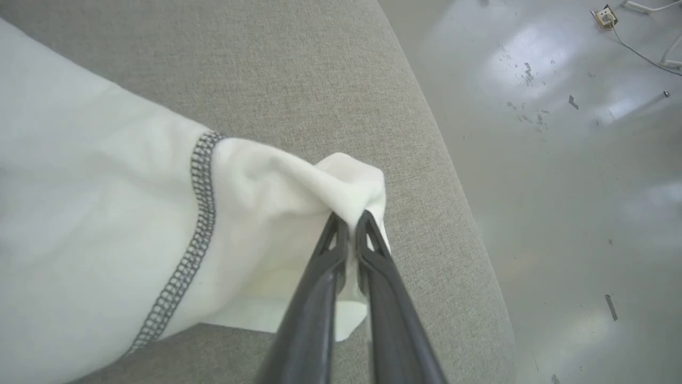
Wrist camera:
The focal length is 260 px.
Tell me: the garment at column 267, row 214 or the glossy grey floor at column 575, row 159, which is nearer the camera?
garment
